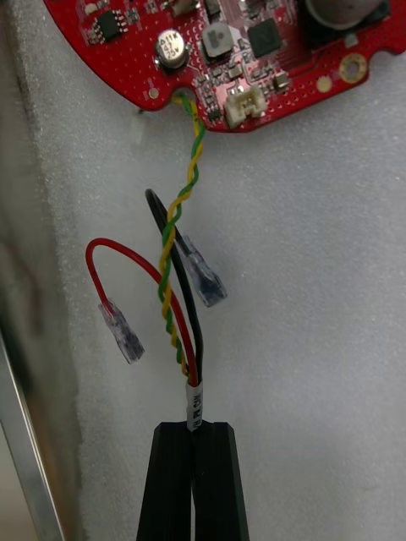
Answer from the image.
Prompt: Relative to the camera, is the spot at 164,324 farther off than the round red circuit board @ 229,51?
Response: yes

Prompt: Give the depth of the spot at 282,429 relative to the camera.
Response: approx. 11.6 centimeters

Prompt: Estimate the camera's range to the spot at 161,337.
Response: approx. 11.3 centimeters

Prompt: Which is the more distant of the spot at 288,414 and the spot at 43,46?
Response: the spot at 288,414

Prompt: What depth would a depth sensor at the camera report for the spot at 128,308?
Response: approx. 11.2 centimeters

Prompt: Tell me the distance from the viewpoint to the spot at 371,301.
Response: approx. 9.7 centimeters

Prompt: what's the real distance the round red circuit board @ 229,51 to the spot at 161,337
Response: approx. 8.4 centimeters

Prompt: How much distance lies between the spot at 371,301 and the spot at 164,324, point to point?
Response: approx. 6.4 centimeters

